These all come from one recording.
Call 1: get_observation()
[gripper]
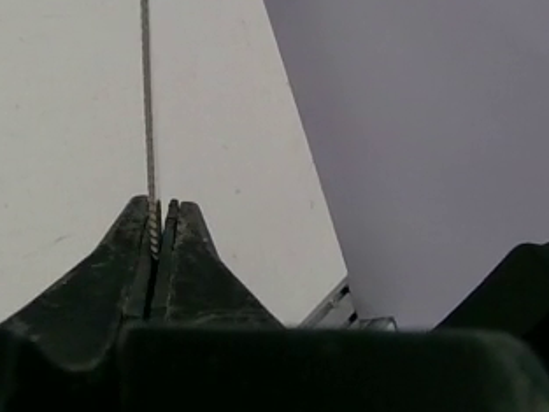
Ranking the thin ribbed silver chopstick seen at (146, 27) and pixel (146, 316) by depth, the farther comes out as the thin ribbed silver chopstick seen at (146, 27).
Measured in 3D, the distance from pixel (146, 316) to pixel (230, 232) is 459 mm.
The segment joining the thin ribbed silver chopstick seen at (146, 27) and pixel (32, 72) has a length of 111 mm.
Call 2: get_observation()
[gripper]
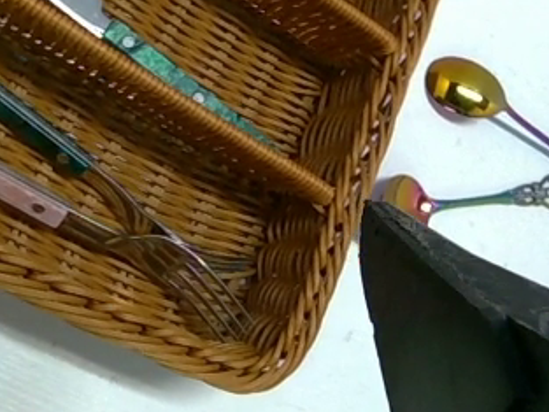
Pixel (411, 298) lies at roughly 118 mm from the camera.
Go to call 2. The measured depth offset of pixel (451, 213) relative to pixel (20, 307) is 152 mm.
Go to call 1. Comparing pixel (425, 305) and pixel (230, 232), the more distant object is pixel (425, 305).
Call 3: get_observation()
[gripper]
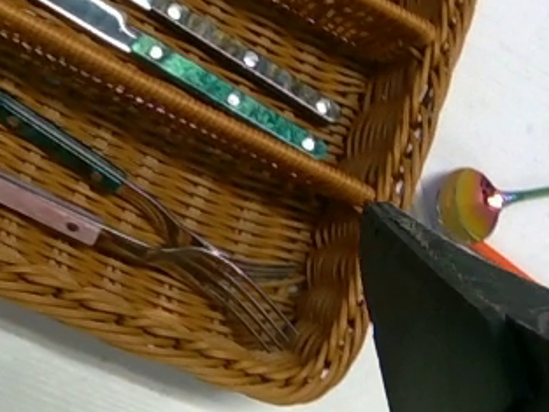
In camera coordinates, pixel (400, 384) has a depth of 126 mm.
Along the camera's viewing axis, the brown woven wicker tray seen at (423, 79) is 340 mm out.
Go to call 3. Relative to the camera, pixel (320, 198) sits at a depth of 369 mm.
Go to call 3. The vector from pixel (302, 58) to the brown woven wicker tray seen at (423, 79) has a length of 69 mm.
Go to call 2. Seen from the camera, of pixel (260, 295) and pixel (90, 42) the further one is pixel (260, 295).
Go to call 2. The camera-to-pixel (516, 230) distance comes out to 497 mm.
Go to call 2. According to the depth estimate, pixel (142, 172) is 340 mm from the camera.
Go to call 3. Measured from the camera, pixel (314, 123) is 372 mm away.
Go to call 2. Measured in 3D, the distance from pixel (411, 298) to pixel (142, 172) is 241 mm.
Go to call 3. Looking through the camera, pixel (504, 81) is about 437 mm away.
